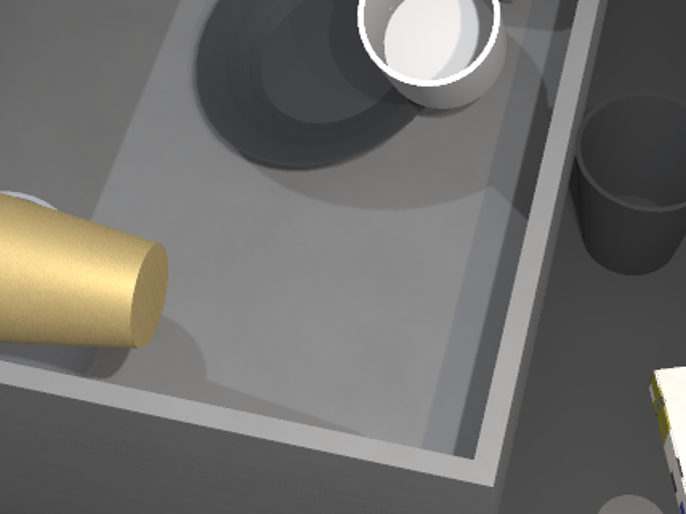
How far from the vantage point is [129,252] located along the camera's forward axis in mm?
790

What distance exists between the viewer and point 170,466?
771mm

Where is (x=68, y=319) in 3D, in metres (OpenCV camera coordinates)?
(-0.131, 0.030, 0.788)

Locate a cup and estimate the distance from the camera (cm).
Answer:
(55,279), 78.4 cm

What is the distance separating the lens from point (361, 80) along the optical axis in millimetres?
995

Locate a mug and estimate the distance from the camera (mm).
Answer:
(428, 23), 950 mm

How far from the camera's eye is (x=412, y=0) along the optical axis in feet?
3.121

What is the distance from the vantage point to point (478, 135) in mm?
1014

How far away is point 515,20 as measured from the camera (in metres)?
1.064

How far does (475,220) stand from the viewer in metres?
0.980

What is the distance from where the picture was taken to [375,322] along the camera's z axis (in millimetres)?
943
